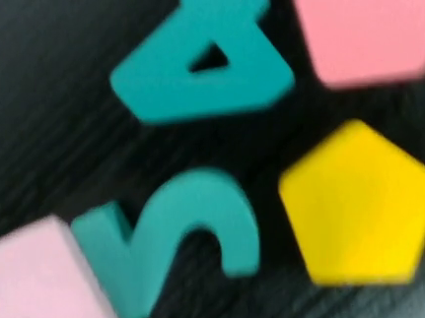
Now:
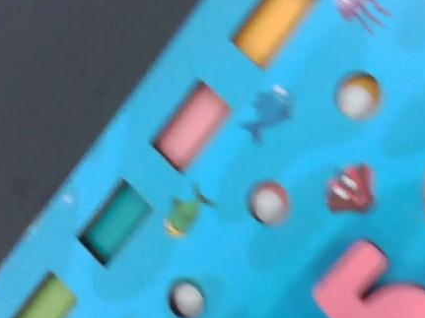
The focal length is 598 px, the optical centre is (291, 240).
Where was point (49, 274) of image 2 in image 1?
out of view
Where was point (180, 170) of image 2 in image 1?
out of view
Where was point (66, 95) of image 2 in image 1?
out of view
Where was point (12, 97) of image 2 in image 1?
out of view
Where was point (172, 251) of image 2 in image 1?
out of view
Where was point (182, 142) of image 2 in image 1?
out of view
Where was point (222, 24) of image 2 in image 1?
out of view
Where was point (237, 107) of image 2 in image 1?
out of view
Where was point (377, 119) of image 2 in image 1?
out of view
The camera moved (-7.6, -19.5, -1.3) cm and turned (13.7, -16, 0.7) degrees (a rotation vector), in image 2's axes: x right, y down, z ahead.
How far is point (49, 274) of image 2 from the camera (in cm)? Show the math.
Same point in image 1: out of view, so can't triangulate
Depth ≈ 19.4 cm
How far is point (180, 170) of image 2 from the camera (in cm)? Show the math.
Same point in image 1: out of view, so can't triangulate
Depth ≈ 18.3 cm
